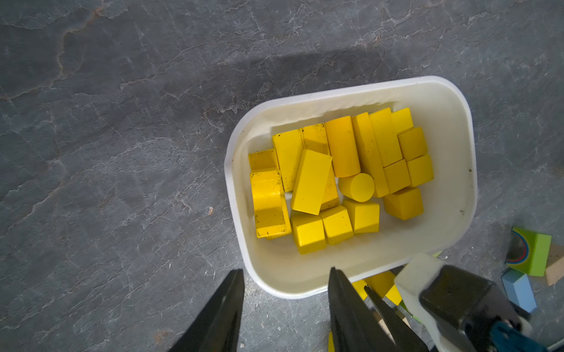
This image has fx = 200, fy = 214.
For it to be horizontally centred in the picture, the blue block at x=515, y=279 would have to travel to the left.
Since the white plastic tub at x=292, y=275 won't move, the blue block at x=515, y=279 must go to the left in the image to meet it.
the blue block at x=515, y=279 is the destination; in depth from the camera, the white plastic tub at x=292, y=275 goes farther
